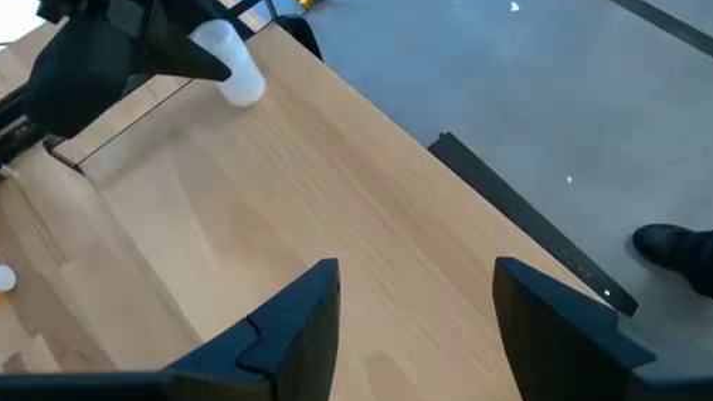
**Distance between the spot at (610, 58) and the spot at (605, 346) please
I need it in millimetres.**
1689 mm

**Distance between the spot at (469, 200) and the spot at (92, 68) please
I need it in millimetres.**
232 mm

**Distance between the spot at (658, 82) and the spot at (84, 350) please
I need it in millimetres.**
1635 mm

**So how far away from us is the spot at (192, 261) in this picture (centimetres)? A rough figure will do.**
32 cm

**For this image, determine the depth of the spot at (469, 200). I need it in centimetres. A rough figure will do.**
30 cm

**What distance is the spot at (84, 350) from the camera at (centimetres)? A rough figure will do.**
46 cm

